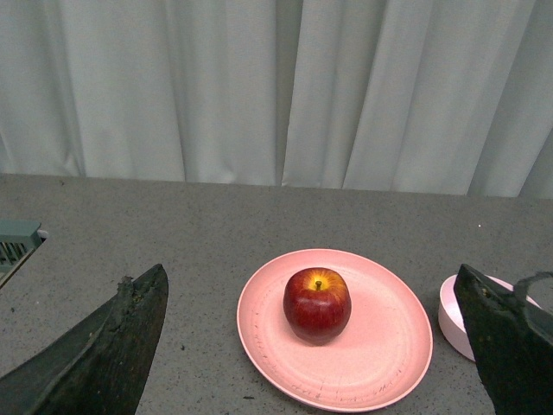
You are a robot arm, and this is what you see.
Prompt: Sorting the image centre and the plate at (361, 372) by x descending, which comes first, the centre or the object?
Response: the object

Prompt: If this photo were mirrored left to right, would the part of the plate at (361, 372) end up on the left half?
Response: yes

